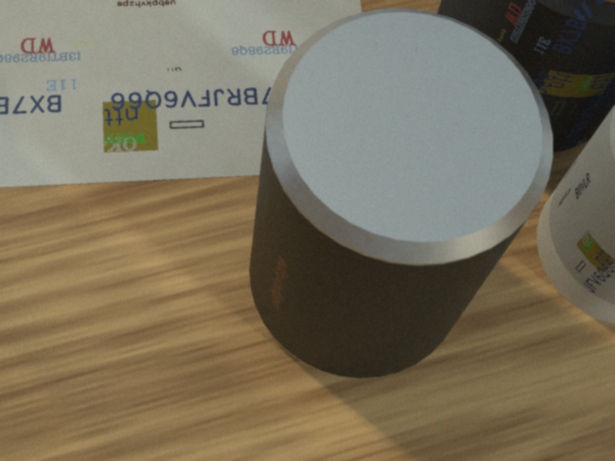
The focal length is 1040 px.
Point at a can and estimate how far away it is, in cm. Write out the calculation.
Position in the image: (390, 187)
Opposite edges: (259, 180), (533, 210)
Size in pixels = √((533 − 259)² + (210 − 180)²) = 276 px
Real size ≈ 7.2 cm
Depth = focal length × real size ÷ size in pixels = 1040 × 7.2 ÷ 276 = 27.1 cm
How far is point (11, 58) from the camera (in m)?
0.384
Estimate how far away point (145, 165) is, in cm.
37.2
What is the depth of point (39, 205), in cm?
36.2
